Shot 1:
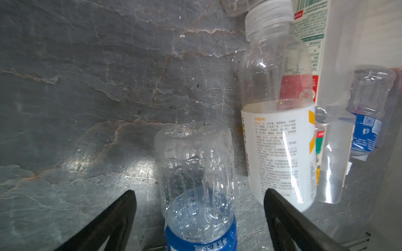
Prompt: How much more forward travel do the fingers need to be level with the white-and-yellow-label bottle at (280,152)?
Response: 3.7 cm along the approach axis.

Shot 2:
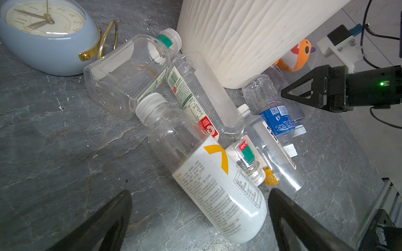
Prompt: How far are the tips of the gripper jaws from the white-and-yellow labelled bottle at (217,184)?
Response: About 5.5 cm from the white-and-yellow labelled bottle at (217,184).

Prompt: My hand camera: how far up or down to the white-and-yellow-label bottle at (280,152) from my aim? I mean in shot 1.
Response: Just 0.7 cm up.

